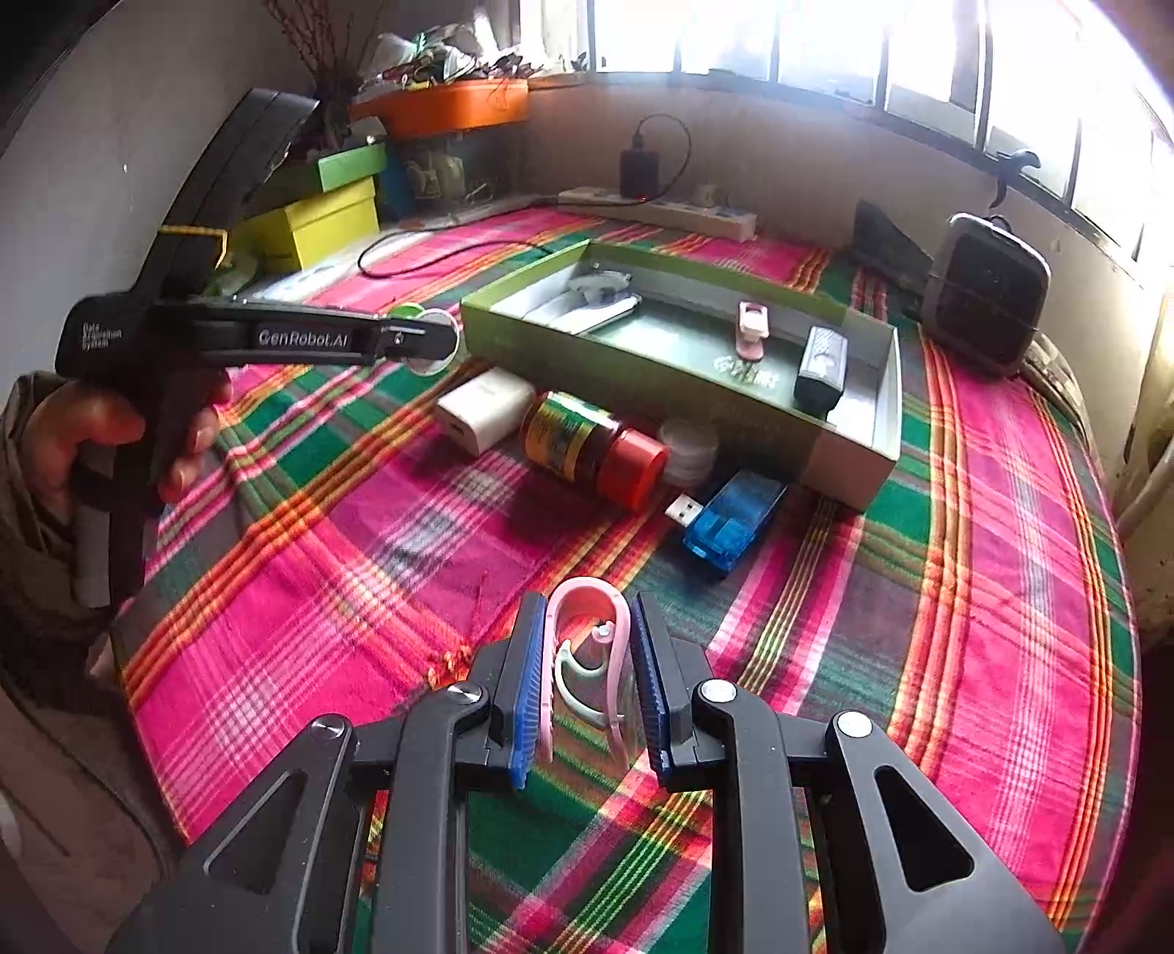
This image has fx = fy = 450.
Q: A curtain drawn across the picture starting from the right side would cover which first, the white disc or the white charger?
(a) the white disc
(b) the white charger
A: a
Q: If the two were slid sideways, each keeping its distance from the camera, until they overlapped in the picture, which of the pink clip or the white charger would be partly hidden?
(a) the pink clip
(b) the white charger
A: b
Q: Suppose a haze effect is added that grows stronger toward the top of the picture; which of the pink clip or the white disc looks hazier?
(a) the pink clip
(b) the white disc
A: b
